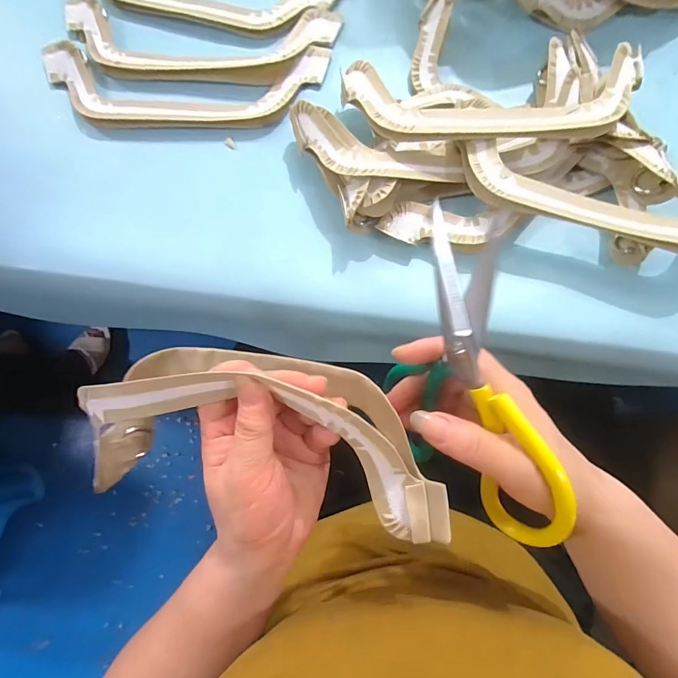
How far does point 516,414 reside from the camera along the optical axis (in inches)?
7.46

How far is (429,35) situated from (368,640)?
478 millimetres

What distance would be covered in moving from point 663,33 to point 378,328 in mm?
386

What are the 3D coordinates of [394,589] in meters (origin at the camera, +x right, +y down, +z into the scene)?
(0.041, 0.185, 0.271)

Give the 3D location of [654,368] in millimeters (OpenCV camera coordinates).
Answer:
(284, 27, 322)

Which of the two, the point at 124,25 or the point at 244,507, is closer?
the point at 244,507

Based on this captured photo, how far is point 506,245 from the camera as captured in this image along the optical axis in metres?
0.322

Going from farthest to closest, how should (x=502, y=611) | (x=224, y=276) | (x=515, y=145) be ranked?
(x=224, y=276) > (x=515, y=145) > (x=502, y=611)

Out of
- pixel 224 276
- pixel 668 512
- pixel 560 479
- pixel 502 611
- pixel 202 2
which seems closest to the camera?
pixel 560 479

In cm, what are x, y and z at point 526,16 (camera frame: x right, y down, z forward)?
(18.2, -31.0, 36.9)

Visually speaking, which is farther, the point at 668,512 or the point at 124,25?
the point at 668,512

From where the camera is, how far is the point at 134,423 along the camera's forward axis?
0.280 meters

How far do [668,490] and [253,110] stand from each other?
68.1 centimetres

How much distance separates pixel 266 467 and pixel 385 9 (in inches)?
17.37

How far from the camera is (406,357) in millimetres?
222

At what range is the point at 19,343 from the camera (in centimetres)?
110.4

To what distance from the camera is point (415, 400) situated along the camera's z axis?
0.249m

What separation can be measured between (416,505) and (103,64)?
0.477 meters

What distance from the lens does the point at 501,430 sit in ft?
0.640

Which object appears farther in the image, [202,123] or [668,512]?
[668,512]

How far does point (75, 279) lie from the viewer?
1.243 ft

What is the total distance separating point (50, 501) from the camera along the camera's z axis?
1093 mm

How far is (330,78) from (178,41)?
15.5 centimetres
